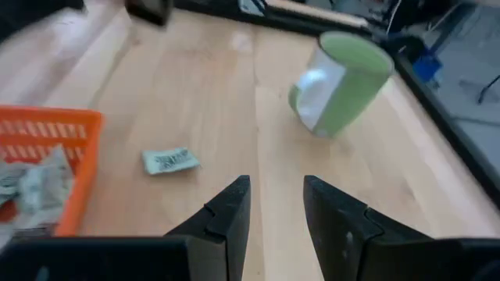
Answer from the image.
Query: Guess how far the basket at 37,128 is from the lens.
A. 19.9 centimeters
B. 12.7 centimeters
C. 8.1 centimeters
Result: A. 19.9 centimeters
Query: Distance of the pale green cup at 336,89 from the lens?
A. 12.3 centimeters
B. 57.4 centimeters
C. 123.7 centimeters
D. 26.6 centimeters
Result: D. 26.6 centimeters
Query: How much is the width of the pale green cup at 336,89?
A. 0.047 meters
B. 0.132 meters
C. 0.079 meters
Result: C. 0.079 meters
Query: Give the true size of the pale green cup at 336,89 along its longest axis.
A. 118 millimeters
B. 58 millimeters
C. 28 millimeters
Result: A. 118 millimeters
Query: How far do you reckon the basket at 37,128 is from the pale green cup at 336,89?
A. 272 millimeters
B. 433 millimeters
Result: A. 272 millimeters
